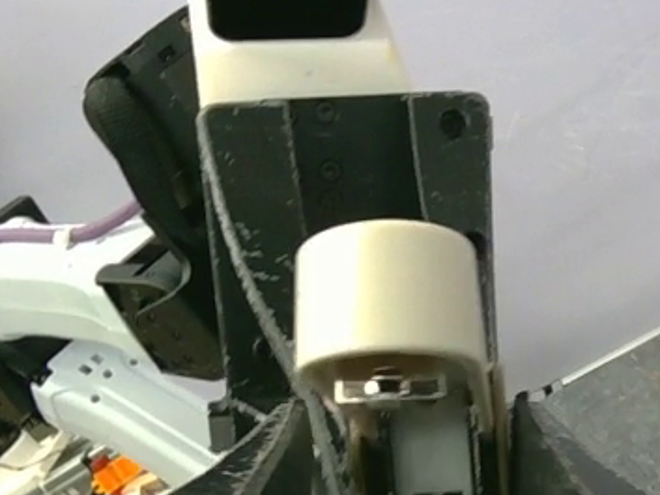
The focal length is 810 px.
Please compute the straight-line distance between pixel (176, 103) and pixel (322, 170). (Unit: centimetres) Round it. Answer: 8 centimetres
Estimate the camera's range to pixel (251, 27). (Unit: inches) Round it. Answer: 9 inches
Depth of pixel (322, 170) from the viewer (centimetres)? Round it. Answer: 21 centimetres
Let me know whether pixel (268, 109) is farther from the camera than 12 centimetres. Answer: yes
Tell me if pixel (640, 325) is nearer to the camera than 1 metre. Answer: yes
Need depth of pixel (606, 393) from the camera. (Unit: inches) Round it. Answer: 25 inches
